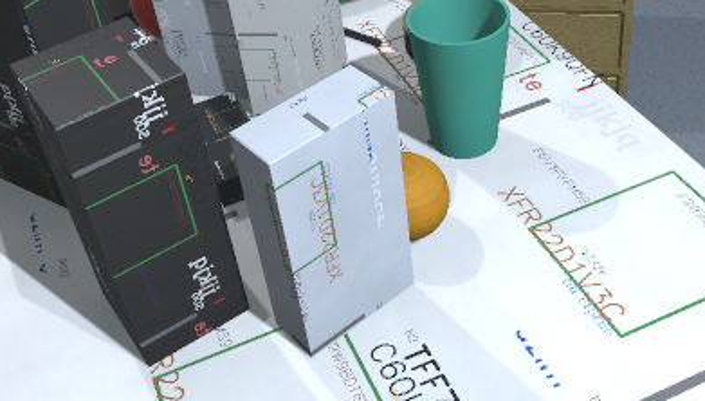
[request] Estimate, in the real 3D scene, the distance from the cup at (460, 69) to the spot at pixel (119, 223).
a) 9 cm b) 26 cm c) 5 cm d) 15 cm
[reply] b)
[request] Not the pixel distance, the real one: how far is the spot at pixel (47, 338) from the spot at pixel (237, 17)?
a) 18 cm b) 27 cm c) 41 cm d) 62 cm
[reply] b)
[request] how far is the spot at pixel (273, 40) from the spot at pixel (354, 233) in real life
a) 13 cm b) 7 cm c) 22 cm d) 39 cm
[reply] c)
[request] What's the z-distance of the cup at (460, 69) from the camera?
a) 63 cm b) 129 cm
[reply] a)
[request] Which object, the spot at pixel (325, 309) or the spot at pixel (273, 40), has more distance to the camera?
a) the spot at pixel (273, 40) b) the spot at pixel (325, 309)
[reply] a)
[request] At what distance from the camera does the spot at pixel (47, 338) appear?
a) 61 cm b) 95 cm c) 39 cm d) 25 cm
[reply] a)
